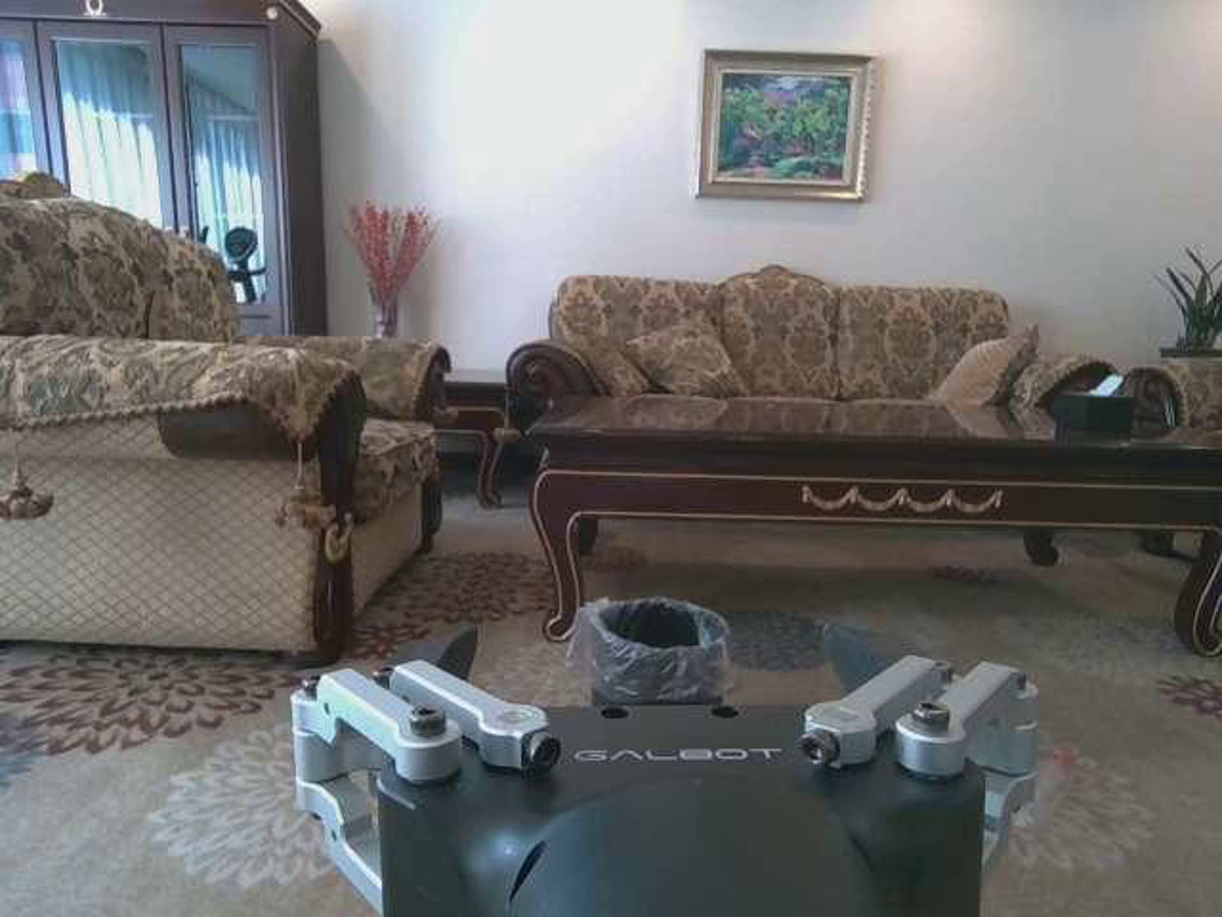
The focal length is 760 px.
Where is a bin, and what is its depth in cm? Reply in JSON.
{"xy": [650, 652], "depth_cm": 110.6}
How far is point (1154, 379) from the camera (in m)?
2.570
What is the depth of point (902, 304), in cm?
337.2
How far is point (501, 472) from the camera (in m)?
3.172
